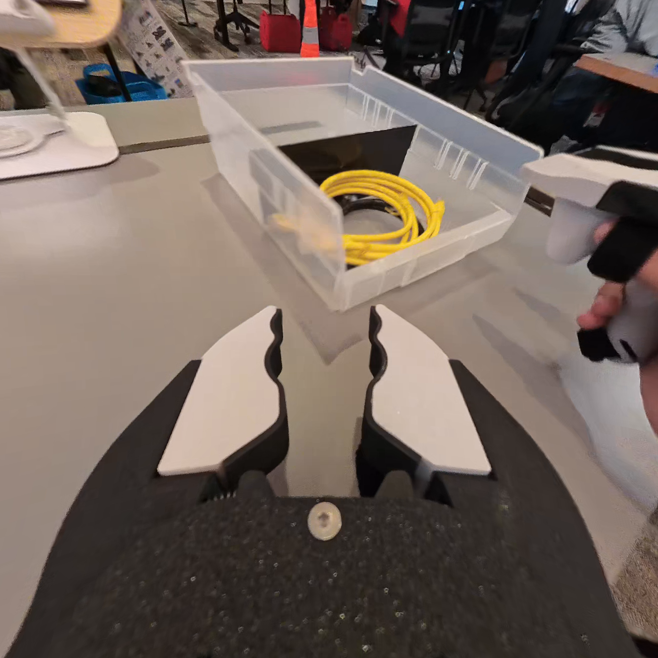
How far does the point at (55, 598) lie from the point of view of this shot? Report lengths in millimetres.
43
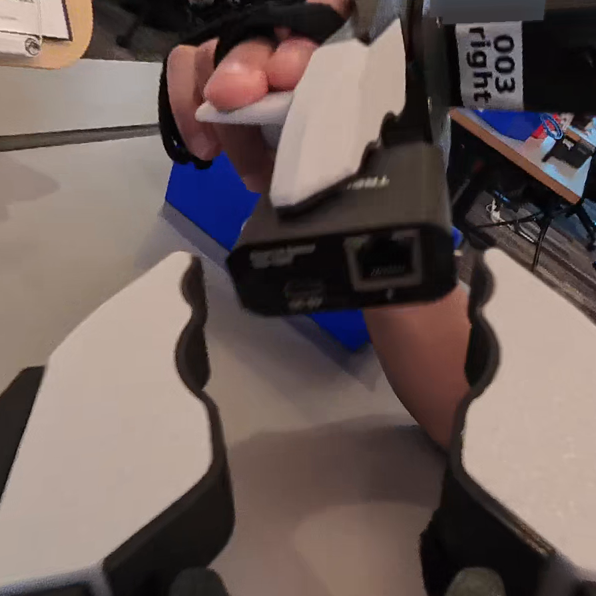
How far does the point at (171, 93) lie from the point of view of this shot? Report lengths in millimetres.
230
